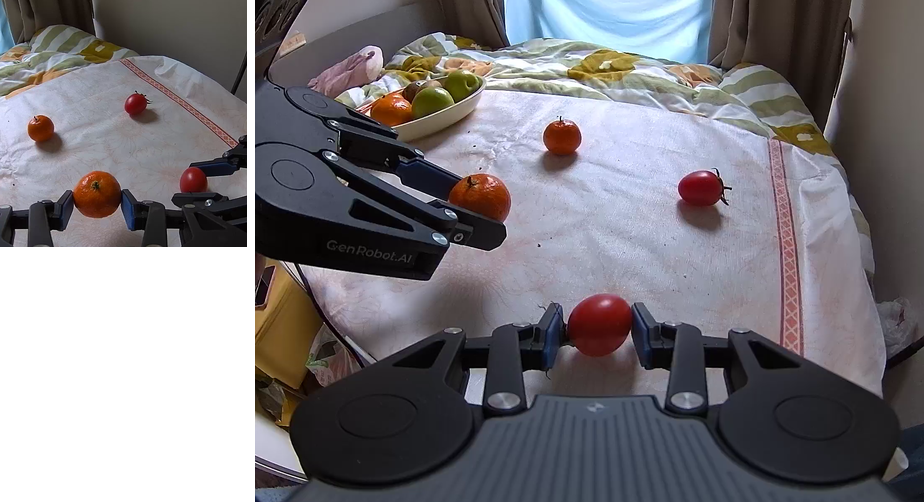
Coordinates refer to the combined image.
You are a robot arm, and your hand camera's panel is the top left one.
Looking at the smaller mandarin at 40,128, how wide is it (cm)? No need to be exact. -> 4 cm
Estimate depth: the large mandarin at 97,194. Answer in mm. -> 134 mm
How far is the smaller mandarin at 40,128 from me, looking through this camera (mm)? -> 244 mm
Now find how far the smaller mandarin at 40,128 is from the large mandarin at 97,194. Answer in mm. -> 146 mm
